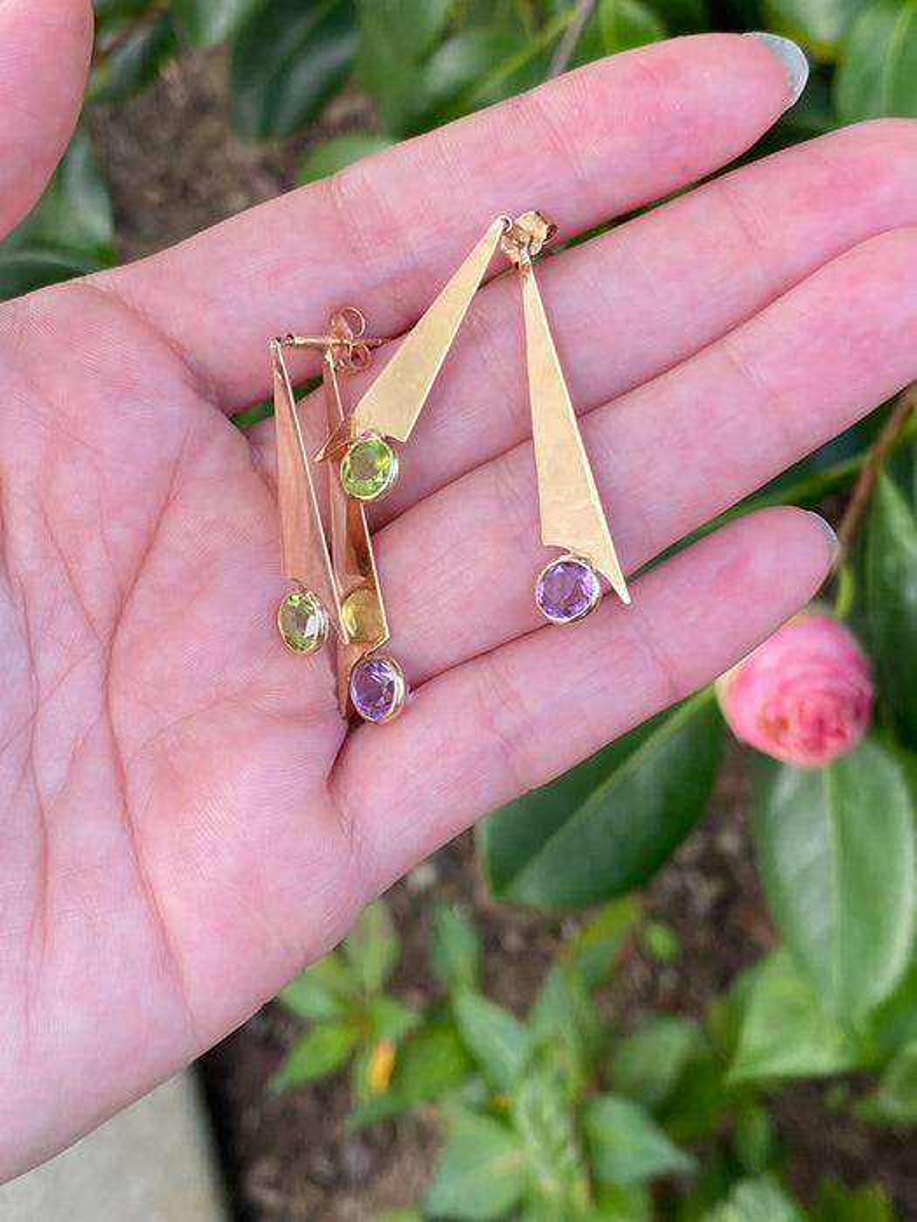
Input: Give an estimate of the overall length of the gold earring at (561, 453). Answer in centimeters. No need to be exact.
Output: It comes to about 4 centimeters.
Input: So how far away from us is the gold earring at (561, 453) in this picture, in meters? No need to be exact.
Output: About 0.22 meters.
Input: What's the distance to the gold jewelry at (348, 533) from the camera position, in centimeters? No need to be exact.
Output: The camera is 23 centimeters from the gold jewelry at (348, 533).
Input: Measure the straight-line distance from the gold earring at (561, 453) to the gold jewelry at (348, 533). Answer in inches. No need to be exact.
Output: It's about 1 inch.
